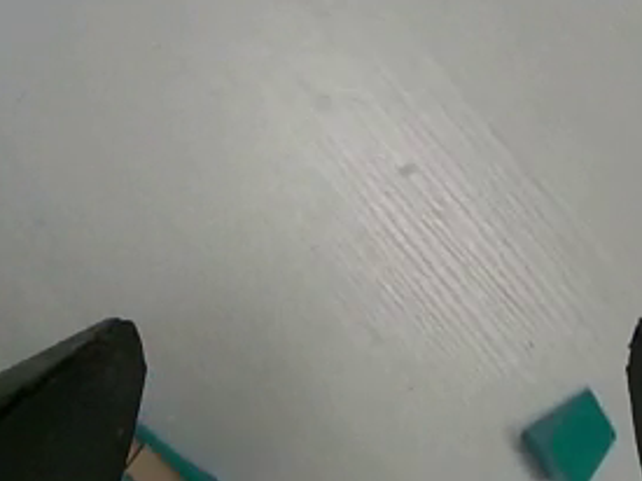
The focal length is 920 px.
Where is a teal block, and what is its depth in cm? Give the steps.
Pixel: (566, 440)
Opposite edges: (551, 409), (594, 473)
Span in pixels = √((594 - 551)² + (473 - 409)²) = 77 px
Actual span ≈ 3.0 cm
Distance = focal length · actual span / span in pixels = 920 · 3.0 / 77 = 35.8 cm
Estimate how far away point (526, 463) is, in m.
0.385
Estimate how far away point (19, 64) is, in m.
0.359
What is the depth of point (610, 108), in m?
0.397
